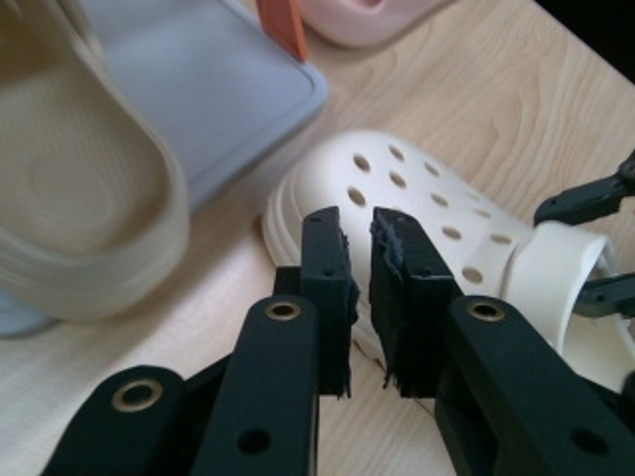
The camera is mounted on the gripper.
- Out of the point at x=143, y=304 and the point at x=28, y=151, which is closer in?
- The point at x=28, y=151
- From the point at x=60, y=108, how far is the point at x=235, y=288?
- 0.117 m
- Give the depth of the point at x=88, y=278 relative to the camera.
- 0.154 m
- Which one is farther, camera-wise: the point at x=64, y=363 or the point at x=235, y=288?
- The point at x=235, y=288
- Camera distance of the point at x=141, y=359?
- 0.199 m
